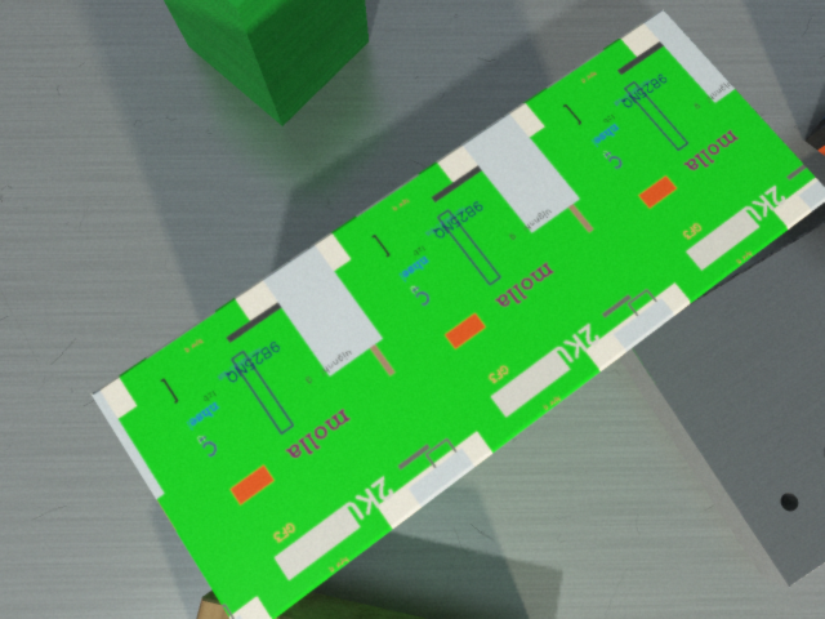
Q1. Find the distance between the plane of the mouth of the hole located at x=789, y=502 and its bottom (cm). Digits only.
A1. 1

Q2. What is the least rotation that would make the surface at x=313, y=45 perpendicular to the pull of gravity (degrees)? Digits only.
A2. 90

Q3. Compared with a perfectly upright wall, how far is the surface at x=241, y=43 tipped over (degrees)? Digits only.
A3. 0

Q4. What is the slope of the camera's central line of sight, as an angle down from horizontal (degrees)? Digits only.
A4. 78

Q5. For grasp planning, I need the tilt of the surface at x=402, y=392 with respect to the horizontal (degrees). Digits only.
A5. 0

